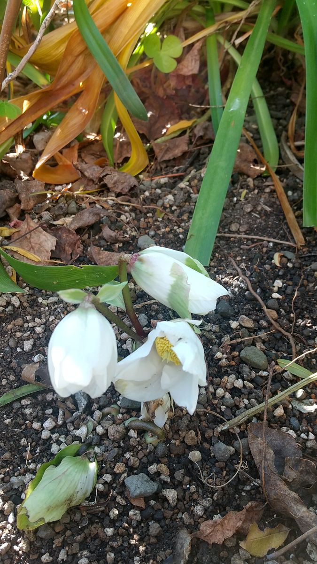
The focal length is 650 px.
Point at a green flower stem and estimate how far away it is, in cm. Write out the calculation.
Position in the image: (128, 296)
Opposite edges: (120, 256), (142, 338)
Apparent size = √((142 - 120)² + (338 - 256)²) = 85 px
Real size ≈ 4.2 cm
Distance from the camera = focal length × real size / apparent size = 650 × 4.2 / 85 = 32.1 cm
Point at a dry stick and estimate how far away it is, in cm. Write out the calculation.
Position in the image: (264, 426)
Opposite edges: (266, 501), (272, 361)
Apparent size = √((272 - 266)² + (501 - 361)²) = 140 px
Real size ≈ 8.0 cm
Distance from the camera = focal length × real size / apparent size = 650 × 8.0 / 140 = 37.1 cm
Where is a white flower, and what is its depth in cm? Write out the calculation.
Position in the image: (175, 280)
Opposite edges: (132, 256), (215, 302)
Apparent size = √((215 - 132)² + (302 - 256)²) = 95 px
Real size ≈ 4.5 cm
Distance from the camera = focal length × real size / apparent size = 650 × 4.5 / 95 = 30.8 cm
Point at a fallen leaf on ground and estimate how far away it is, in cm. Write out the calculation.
Position in the image: (229, 524)
Opposite edges: (194, 537), (263, 508)
Apparent size = √((263 - 194)² + (537 - 508)²) = 75 px
Real size ≈ 3.8 cm
Distance from the camera = focal length × real size / apparent size = 650 × 3.8 / 75 = 32.9 cm
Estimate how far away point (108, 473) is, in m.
0.360
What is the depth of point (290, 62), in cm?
60.5
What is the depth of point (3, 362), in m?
0.409
